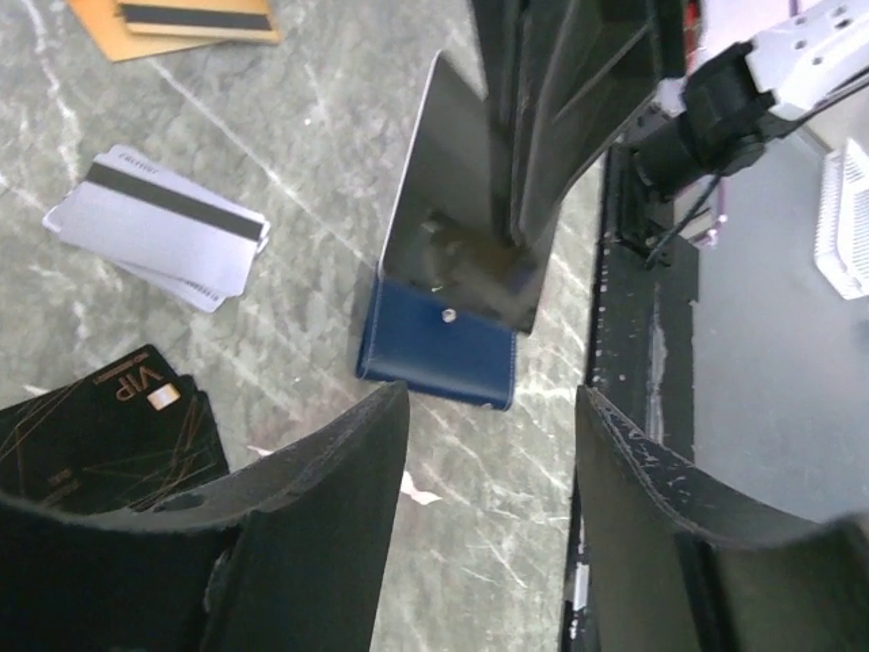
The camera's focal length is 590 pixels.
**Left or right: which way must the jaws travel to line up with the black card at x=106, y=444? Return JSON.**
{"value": "left"}

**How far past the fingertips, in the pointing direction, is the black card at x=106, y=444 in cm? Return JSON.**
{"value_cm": 4.4}

